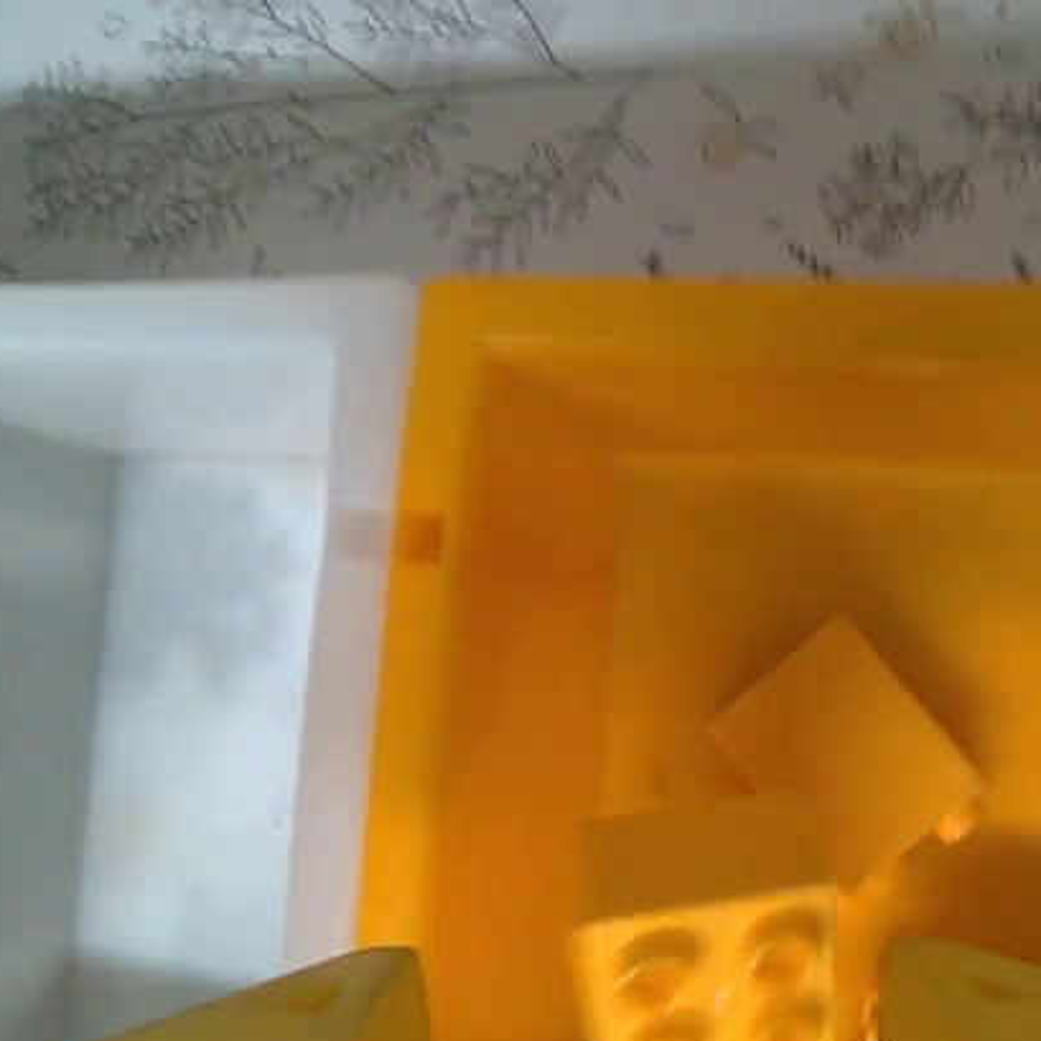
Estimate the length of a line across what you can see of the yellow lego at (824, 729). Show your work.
Physical size ~ 3.8 cm
Endpoints: (774, 670), (918, 839)
Size in pixels = sqrt((918 - 774)**2 + (839 - 670)**2) = 222 px
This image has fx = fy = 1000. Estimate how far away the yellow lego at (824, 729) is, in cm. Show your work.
Distance from the camera = focal length * physical size / size in pixels = 1000 * 3.8 / 222 = 17.1 cm
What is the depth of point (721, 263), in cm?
20.2
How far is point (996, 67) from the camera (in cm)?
19.2
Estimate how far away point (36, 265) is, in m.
0.240
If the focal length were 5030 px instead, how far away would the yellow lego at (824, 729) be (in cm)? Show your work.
Distance from the camera = focal length * physical size / size in pixels = 5030 * 3.8 / 222 = 86.1 cm
